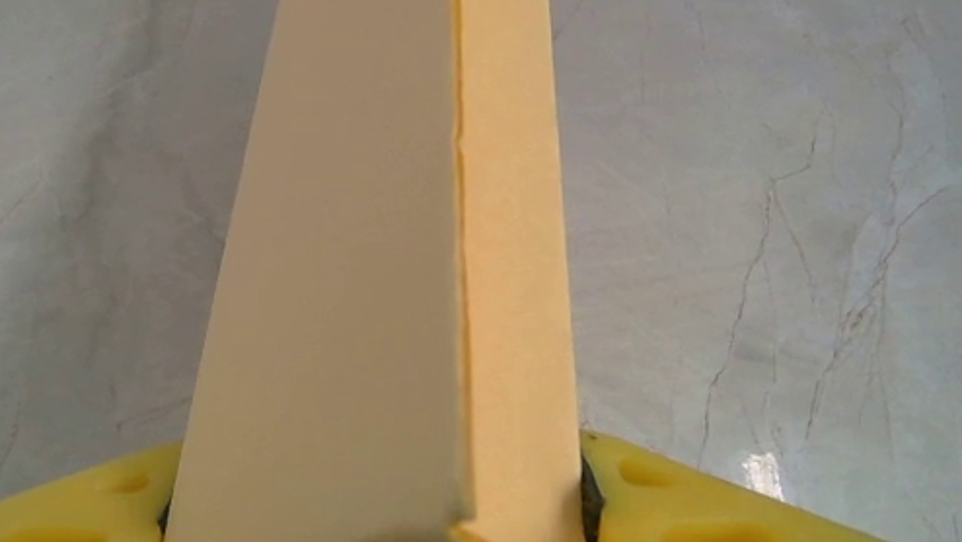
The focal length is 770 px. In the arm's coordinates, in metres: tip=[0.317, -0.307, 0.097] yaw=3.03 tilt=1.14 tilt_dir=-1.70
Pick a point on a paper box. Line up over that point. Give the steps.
Paper box: at (365, 217)
Spot straight below the gripper: (379, 487)
Gap right in the picture ≈ -0.003 m
Gap up in the picture ≈ 0.017 m
Picture right, in the arm's axes = (cos(yaw), sin(yaw)) = (cos(3.03), sin(3.03)) = (-0.994, 0.111)
Picture up, in the arm's axes = (-sin(yaw), cos(yaw)) = (-0.111, -0.994)
Move = gap right × picture right + gap up × picture up = -0.003 × (-0.994, 0.111) + 0.017 × (-0.111, -0.994) = (0.001, -0.017) m
Target = tip + move = (0.317, -0.307) + (0.001, -0.017) = (0.318, -0.324) m
Distance to move = √(0.001² + (-0.017)²) = 0.017 m
Lined up already (within 0.02 m)? 0.017 < 0.02, so yes
